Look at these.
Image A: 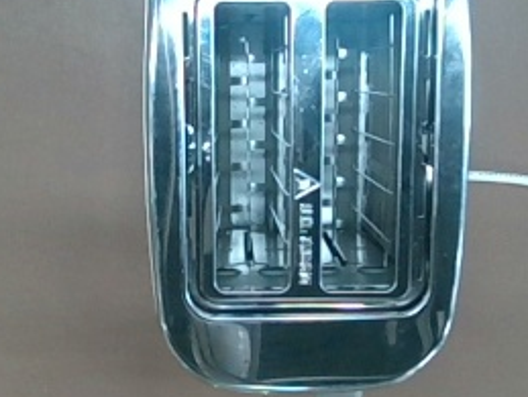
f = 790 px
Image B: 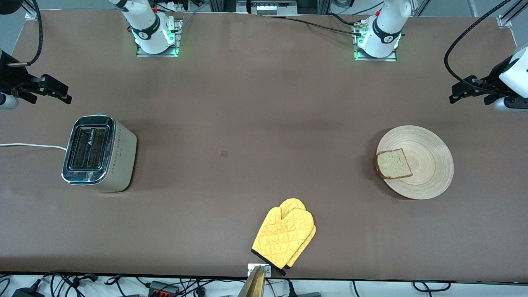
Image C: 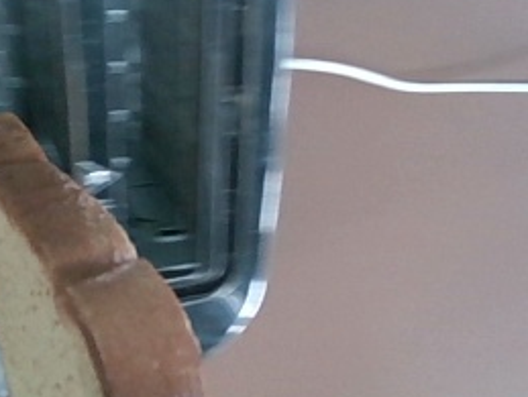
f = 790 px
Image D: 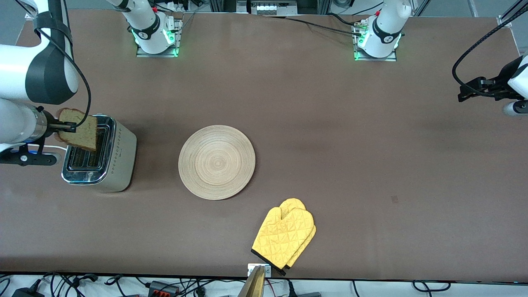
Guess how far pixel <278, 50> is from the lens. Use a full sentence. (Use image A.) The estimated depth of pixel <278, 50> from the camera is 391 millimeters.
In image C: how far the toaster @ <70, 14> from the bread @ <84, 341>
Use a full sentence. The direct distance between the toaster @ <70, 14> and the bread @ <84, 341> works out to 162 millimeters.
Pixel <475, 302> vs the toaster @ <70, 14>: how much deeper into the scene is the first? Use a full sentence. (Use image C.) Along the optical axis, pixel <475, 302> lies beyond the toaster @ <70, 14> by 423 millimeters.
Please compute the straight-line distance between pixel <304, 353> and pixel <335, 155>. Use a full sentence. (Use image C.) Pixel <304, 353> and pixel <335, 155> sit about 174 millimeters from each other.
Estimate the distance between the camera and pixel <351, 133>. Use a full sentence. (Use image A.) Along the camera's viewing axis, pixel <351, 133> is 435 millimeters out.
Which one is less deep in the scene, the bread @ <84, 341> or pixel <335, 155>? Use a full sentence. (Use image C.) Comparing the bread @ <84, 341> with pixel <335, 155>, the nearer to the camera is the bread @ <84, 341>.
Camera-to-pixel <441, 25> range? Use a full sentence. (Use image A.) From the lens, pixel <441, 25> is about 374 millimeters away.
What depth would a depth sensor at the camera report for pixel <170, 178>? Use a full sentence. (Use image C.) In camera coordinates, pixel <170, 178> has a depth of 366 millimeters.
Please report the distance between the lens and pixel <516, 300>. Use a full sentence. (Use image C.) By my estimate, pixel <516, 300> is 718 millimeters from the camera.
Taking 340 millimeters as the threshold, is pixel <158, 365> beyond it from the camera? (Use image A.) yes
